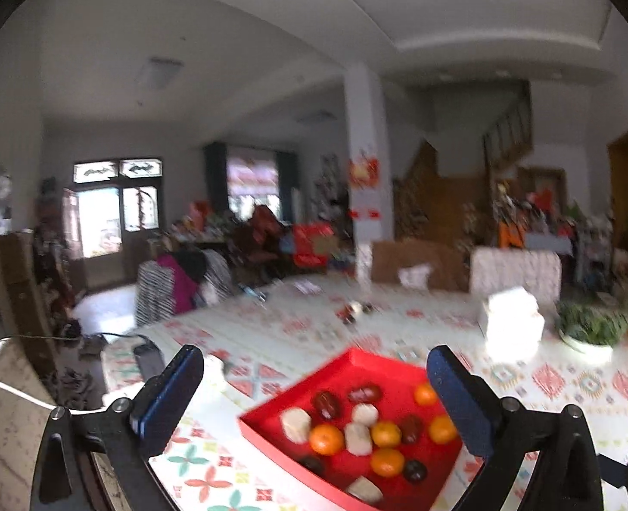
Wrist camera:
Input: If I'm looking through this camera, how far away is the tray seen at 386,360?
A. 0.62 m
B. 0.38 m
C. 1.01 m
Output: B
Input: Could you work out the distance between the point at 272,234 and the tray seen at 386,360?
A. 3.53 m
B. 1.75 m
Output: A
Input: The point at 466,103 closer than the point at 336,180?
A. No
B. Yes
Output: B
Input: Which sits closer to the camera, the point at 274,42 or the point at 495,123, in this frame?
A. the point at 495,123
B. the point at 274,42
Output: B
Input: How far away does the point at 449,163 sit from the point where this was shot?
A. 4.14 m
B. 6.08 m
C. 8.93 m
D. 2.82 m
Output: A
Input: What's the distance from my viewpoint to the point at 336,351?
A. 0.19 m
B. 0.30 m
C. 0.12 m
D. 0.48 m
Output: D
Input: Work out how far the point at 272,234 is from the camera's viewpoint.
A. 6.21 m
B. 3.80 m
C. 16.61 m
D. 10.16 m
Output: B
